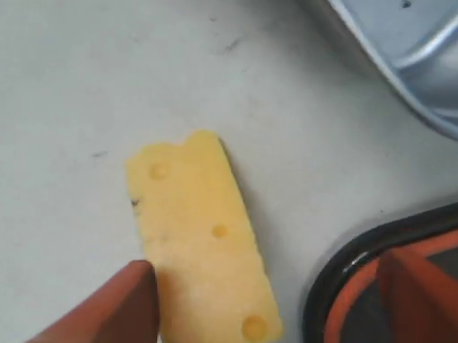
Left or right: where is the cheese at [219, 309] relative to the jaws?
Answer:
left
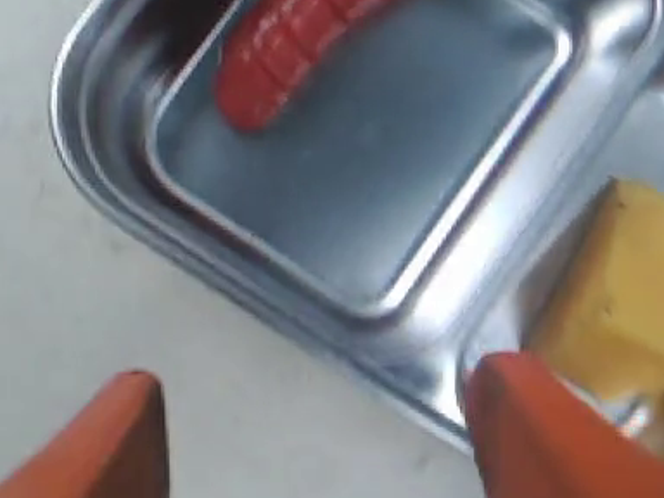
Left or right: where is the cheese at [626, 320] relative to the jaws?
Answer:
right
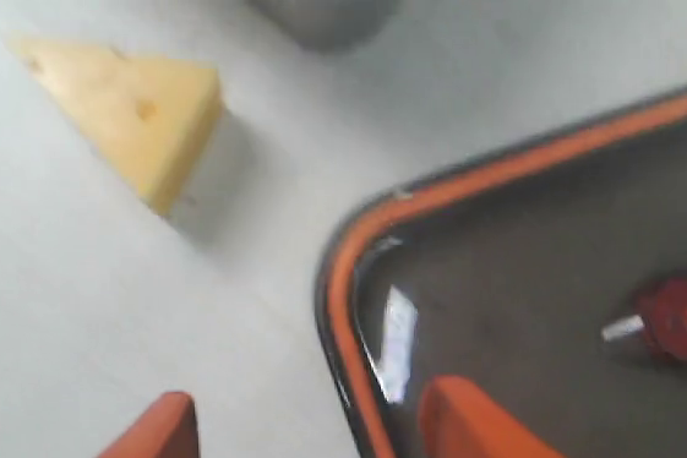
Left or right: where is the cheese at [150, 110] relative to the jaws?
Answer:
left
